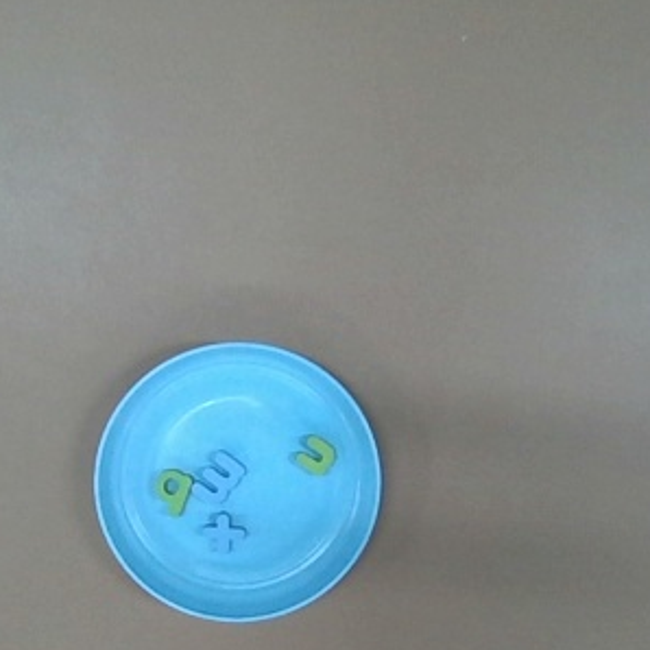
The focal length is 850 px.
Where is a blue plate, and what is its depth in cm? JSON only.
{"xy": [236, 476], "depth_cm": 61.1}
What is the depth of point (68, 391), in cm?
59.9
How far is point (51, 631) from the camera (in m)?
0.628
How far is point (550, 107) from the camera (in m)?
0.590
